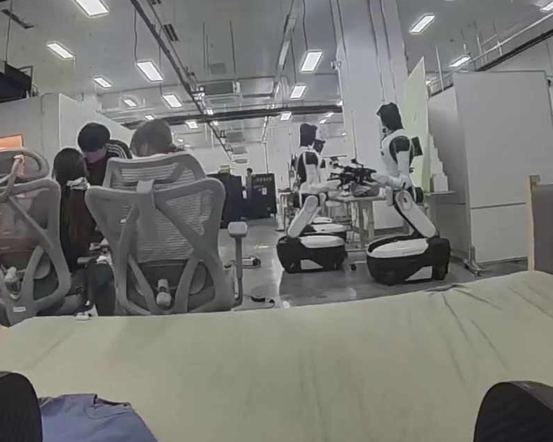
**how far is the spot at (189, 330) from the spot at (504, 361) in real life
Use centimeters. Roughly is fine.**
Approximately 87 centimeters

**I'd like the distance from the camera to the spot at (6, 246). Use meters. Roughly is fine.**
Approximately 1.47 meters

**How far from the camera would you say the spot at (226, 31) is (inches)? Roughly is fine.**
Approximately 317 inches

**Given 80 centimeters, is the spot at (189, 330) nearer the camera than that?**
Nope

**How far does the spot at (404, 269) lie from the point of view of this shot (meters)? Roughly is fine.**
Approximately 3.17 meters

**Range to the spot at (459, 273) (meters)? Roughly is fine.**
Approximately 3.27 meters

